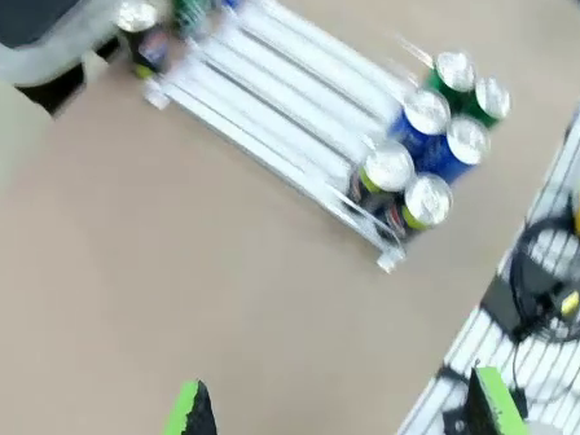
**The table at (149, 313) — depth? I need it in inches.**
20.5 in or so.

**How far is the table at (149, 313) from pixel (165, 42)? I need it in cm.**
Straight line: 34.0 cm.

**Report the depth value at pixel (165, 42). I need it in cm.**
Close to 56.2 cm.

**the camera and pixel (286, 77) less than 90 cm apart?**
Yes

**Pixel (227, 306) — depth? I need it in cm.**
Its depth is about 53.3 cm.

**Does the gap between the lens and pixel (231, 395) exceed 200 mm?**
Yes

